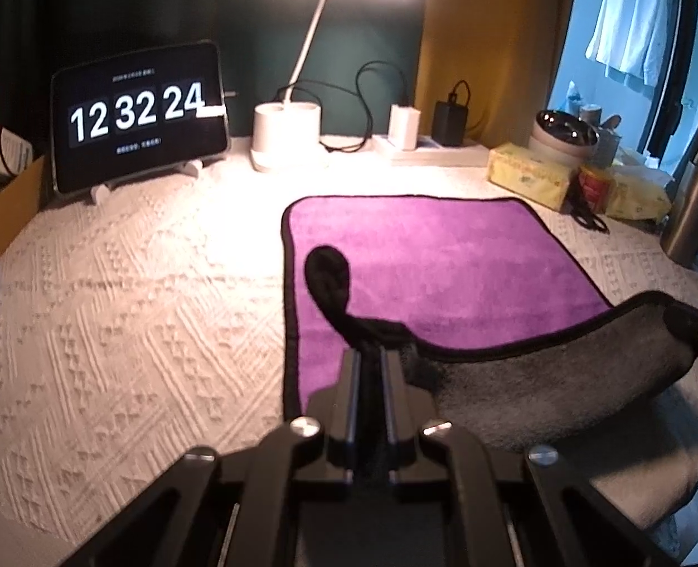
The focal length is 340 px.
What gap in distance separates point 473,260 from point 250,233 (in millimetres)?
207

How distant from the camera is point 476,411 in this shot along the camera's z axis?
0.14 meters

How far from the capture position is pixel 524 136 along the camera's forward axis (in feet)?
1.75

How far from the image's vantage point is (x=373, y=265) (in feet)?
0.92

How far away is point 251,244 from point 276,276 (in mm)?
51

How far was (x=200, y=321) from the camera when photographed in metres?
0.22

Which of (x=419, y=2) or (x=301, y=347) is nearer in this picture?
(x=301, y=347)

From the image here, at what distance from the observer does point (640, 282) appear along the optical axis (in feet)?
0.98

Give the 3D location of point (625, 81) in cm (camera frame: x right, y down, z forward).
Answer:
(155.3, -114.6, 118.9)

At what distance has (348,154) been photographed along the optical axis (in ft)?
1.57

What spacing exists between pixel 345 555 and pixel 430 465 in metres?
0.10

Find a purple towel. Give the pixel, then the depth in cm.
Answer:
(426, 257), 29.5 cm

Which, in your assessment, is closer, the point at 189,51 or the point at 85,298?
the point at 85,298

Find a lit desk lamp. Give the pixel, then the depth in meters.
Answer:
(286, 137), 0.423 meters

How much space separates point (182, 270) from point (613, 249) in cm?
49.4

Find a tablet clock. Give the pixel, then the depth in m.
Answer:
[139,115], 0.343 m

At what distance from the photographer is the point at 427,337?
0.735 feet

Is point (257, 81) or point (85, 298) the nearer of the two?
point (85, 298)

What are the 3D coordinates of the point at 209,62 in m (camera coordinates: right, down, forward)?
(-0.200, -0.306, 0.374)

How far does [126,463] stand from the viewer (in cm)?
13.9
